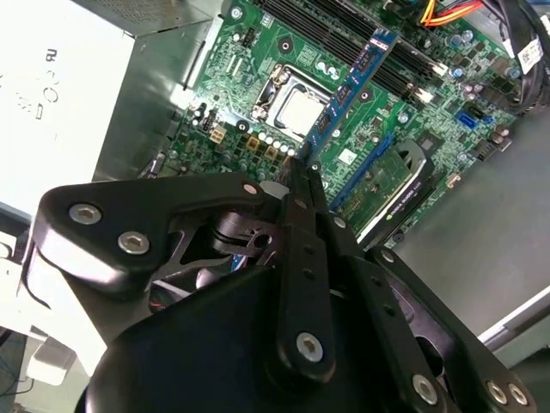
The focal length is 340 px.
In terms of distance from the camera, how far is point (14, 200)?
181 millimetres

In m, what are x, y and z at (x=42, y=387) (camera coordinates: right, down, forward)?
(-1.371, 1.089, 1.994)

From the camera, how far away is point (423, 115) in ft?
0.940

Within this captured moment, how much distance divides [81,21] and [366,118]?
22.1 centimetres

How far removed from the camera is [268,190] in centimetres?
13.5

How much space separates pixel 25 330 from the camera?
484mm

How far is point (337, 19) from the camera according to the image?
0.249 meters

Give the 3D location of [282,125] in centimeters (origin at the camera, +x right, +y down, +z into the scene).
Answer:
(0.7, -6.7, 29.2)

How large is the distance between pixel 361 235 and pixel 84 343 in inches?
8.76

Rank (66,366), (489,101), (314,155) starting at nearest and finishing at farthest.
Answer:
(314,155)
(489,101)
(66,366)

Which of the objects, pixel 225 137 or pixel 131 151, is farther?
pixel 225 137

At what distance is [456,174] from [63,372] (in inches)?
15.15

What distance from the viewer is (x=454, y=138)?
294mm

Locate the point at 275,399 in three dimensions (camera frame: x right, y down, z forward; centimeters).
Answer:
(0.0, 3.5, 6.0)

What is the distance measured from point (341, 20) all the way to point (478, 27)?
0.101 m

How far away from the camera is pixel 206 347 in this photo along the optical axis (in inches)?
2.50

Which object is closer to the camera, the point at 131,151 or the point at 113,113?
the point at 113,113

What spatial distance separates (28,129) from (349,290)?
16.2 cm

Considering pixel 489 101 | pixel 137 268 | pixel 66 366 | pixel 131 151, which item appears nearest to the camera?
pixel 137 268

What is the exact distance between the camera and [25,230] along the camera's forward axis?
18.6 cm

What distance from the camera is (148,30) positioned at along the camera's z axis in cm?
15.3

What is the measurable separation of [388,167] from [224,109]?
0.145 m
